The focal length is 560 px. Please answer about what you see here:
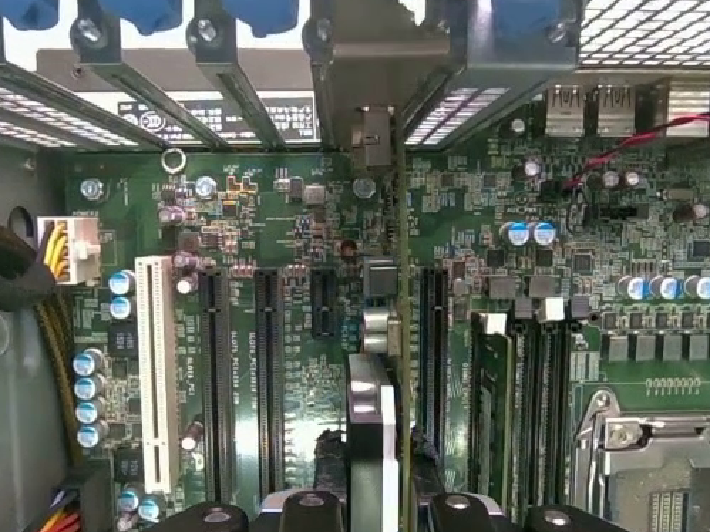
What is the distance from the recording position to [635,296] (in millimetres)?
209

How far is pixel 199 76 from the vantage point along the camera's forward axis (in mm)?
113

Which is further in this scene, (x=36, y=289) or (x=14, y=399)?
(x=14, y=399)

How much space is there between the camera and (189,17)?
0.096 meters

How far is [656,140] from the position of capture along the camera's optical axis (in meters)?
0.194

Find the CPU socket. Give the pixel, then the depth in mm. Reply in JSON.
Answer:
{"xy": [669, 461], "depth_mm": 216}

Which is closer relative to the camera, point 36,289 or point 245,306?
point 36,289

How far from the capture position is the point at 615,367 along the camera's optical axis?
216mm

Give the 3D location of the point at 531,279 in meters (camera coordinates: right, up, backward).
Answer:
(0.066, -0.005, -0.211)

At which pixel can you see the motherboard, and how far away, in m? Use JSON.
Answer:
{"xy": [276, 222], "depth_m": 0.208}

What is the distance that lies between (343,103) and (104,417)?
152mm

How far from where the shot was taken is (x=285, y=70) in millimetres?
112

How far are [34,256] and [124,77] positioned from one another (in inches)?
3.68

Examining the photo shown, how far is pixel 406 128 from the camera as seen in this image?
16.7cm

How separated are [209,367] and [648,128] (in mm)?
179

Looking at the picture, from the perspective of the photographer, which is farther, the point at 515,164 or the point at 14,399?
the point at 515,164

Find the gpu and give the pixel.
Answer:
[372, 404]

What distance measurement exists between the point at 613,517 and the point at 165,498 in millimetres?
176

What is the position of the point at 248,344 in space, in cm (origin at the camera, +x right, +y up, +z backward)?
(-4.0, -3.0, -21.0)

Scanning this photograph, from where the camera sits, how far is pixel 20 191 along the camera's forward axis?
186 mm
